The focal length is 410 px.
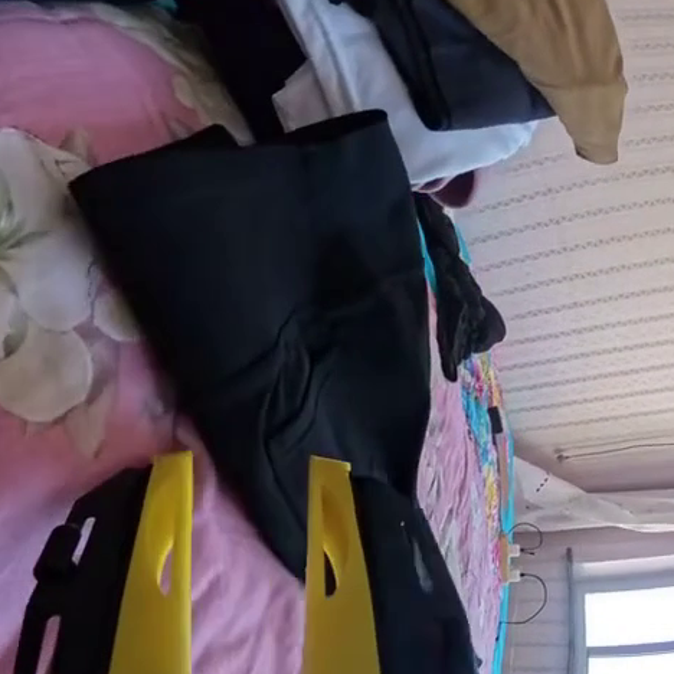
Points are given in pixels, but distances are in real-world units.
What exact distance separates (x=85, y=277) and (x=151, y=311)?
27mm

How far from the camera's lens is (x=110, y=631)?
1.99 inches

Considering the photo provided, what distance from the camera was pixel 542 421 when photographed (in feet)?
6.231

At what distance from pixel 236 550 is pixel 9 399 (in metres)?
0.113

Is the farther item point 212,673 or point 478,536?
point 478,536

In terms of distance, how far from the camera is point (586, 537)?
1.765m

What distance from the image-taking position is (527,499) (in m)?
1.852

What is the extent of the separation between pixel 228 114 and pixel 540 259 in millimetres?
1670

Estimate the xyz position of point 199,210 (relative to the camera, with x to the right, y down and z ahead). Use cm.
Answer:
(-4.7, -4.7, 14.0)

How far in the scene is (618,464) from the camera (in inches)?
72.27

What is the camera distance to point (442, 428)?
0.589 meters

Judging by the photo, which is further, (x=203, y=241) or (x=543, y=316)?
(x=543, y=316)

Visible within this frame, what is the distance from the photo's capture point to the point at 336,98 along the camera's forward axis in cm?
22.3

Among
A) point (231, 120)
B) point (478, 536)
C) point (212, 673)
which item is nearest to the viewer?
point (212, 673)

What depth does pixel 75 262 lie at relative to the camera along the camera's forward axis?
0.396 feet

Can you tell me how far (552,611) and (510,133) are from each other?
6.639 feet

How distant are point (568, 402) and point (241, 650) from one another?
2055mm

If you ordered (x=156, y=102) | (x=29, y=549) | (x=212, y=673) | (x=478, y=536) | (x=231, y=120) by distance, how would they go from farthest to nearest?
(x=478, y=536)
(x=231, y=120)
(x=156, y=102)
(x=212, y=673)
(x=29, y=549)

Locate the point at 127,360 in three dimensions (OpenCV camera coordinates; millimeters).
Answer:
(-73, 6, 131)

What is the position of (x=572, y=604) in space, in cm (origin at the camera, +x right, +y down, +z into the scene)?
(119.2, 113.0, 148.1)

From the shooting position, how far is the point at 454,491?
0.603 m

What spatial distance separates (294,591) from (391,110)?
27.3 cm

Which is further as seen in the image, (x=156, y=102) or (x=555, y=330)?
(x=555, y=330)
